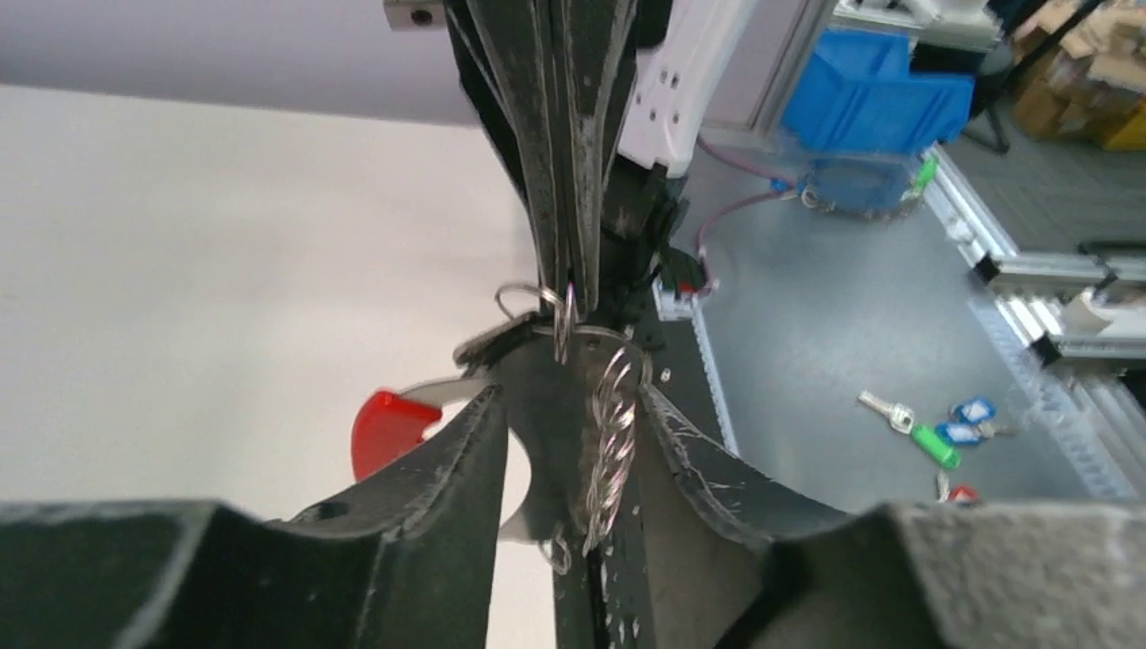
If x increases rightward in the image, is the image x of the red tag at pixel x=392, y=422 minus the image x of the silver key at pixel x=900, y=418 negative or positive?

negative

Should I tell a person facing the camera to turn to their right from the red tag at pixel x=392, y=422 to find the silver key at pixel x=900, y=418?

no

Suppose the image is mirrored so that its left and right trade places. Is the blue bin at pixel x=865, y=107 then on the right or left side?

left

